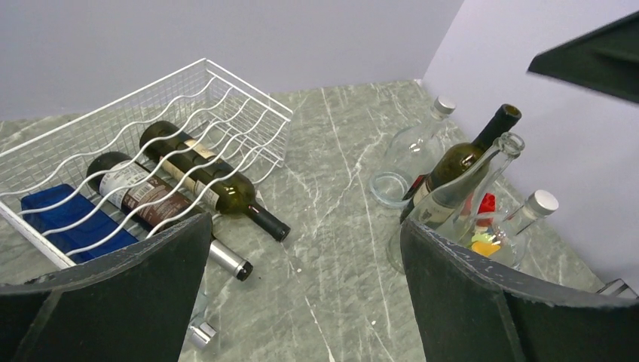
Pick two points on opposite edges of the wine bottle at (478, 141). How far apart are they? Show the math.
Real span ≈ 24.1 cm
Endpoints: (408, 201), (517, 108)
Span in the image = √((517 - 408)² + (201 - 108)²) = 143 px
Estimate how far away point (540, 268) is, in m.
0.657
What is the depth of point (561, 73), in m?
0.230
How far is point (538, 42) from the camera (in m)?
0.714
